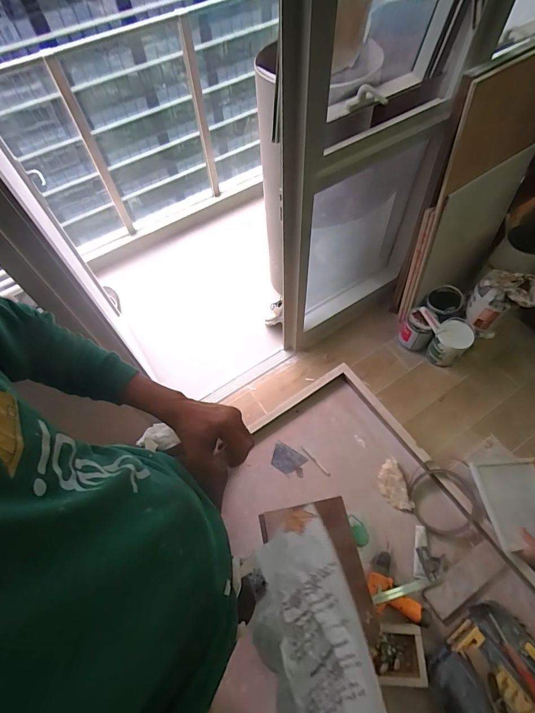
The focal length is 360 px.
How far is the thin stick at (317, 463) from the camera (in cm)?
143.1
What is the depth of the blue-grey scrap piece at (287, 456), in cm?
144.8
